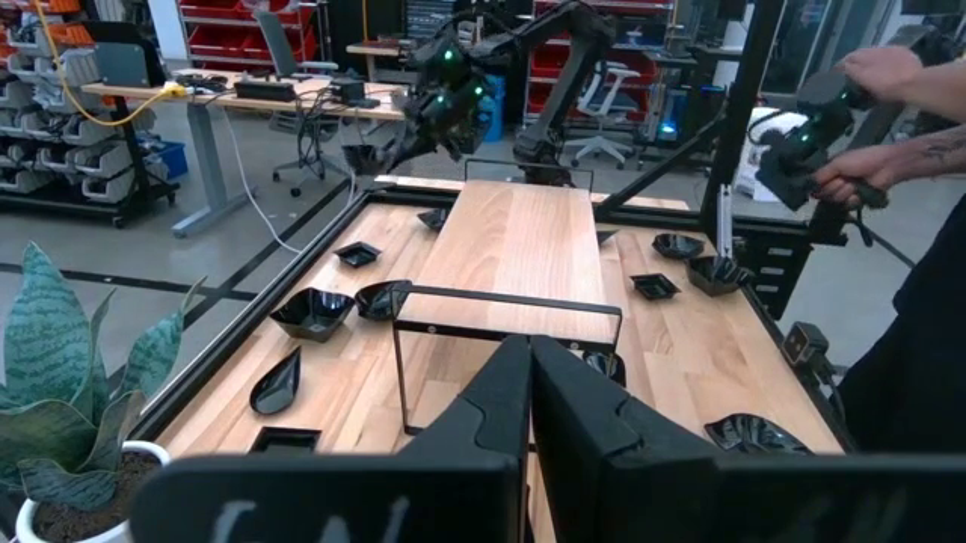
how far is the potted plant located at (79, 469) in front of gripper along the direction its pointing
No need to be exact. Spell it out.
Answer:
seventeen centimetres
Should the hand be moved left or right to match up with the potted plant located at (79, 469)?
Answer:
left
Homework: given the wrist camera view, must the robot's hand move up or down to point directly at the potted plant located at (79, 469)?
Answer:
down
